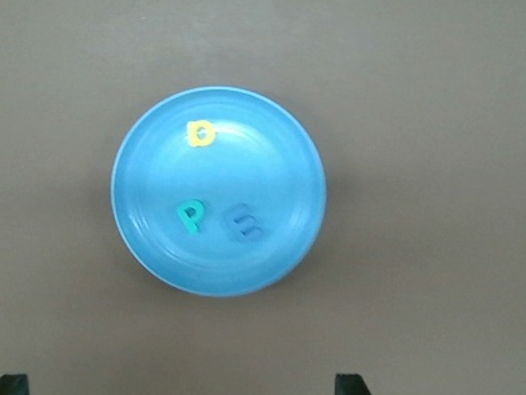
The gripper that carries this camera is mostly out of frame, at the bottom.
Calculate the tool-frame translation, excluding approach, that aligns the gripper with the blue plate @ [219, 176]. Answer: 0.5 inches right, 1.8 inches up
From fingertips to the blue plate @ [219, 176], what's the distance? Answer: 13.2 inches
